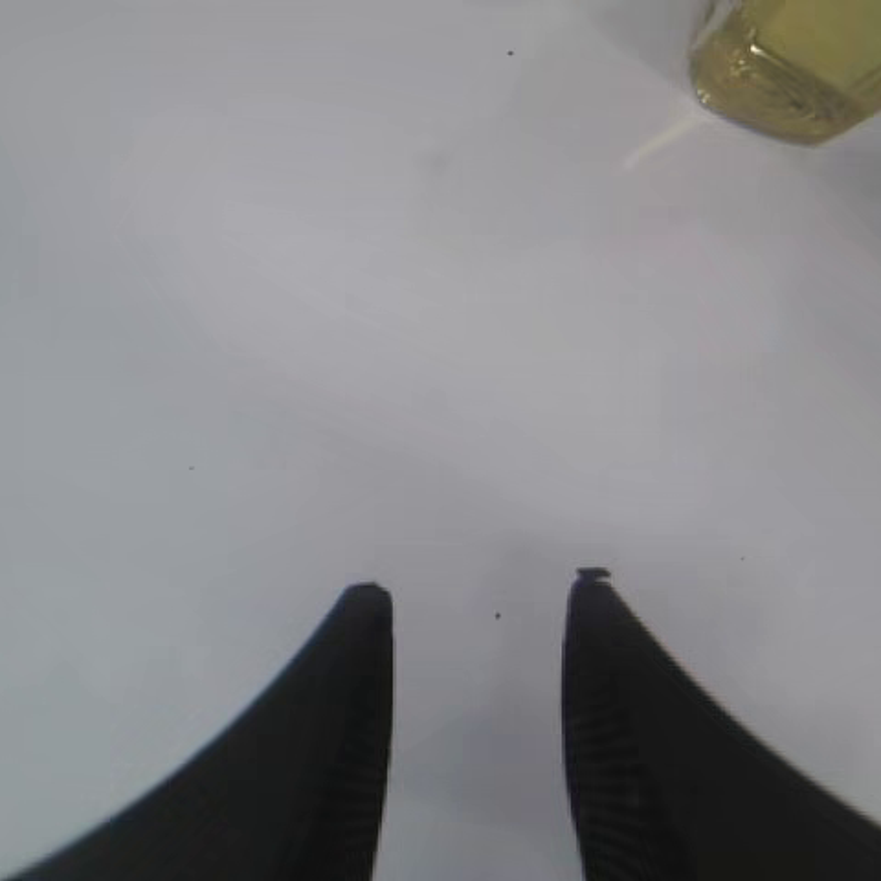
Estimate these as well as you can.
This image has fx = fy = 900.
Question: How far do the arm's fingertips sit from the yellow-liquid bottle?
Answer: approximately 8.8 inches

